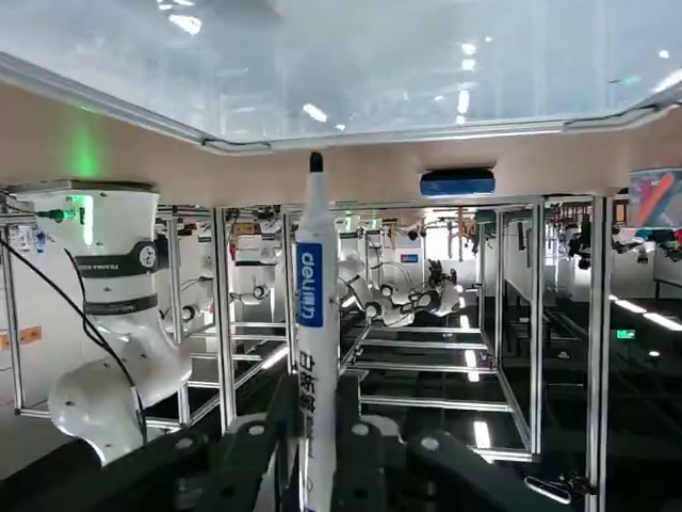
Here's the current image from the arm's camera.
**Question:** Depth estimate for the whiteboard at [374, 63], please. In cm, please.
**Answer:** 17.5 centimetres

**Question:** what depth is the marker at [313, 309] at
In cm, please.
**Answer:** 13.1 centimetres

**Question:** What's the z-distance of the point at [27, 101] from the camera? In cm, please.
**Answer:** 22.5 centimetres

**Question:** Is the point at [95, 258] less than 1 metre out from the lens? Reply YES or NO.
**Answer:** YES

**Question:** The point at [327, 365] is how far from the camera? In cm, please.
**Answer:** 13.3 centimetres

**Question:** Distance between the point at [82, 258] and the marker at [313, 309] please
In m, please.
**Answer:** 0.658 metres

